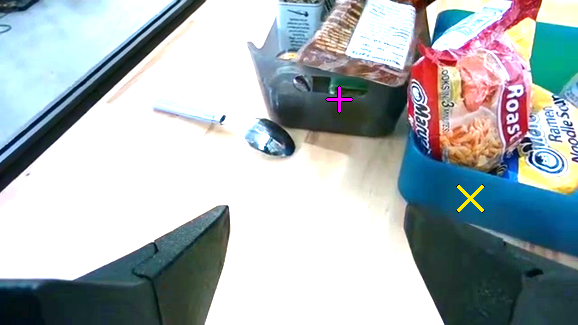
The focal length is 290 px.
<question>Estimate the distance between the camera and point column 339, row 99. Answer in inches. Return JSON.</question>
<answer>{"result_in": 9.1}</answer>
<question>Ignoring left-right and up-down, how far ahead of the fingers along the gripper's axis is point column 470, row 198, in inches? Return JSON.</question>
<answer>{"result_in": 3.1}</answer>
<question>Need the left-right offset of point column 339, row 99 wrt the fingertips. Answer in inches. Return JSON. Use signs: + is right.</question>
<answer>{"right_in": 1.1}</answer>
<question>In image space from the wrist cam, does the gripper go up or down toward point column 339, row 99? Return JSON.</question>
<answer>{"result": "up"}</answer>
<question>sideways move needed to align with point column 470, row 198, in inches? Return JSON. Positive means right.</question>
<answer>{"right_in": 4.3}</answer>
